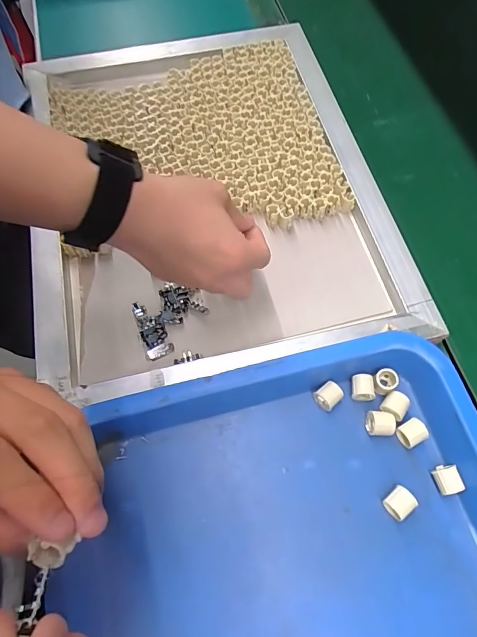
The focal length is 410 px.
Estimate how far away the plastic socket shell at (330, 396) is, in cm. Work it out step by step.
Opposite edges: (318, 405), (339, 386)
Real span ≈ 2.5 cm
Span in the image = √((339 - 318)² + (405 - 386)²) = 28 px
Depth = focal length × real span / span in the image = 410 × 2.5 / 28 = 36.6 cm
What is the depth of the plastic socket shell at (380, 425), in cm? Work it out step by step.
Opposite edges: (365, 423), (396, 423)
Real span ≈ 2.7 cm
Span in the image = 396 - 365 = 31 px
Depth = focal length × real span / span in the image = 410 × 2.7 / 31 = 35.7 cm
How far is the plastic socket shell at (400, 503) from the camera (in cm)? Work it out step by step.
Opposite edges: (410, 491), (389, 514)
Real span ≈ 2.4 cm
Span in the image = √((410 - 389)² + (514 - 491)²) = 31 px
Depth = focal length × real span / span in the image = 410 × 2.4 / 31 = 31.7 cm
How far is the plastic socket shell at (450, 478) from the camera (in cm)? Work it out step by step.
Opposite edges: (440, 465), (454, 495)
Real span ≈ 2.6 cm
Span in the image = √((454 - 440)² + (495 - 465)²) = 33 px
Depth = focal length × real span / span in the image = 410 × 2.6 / 33 = 32.3 cm
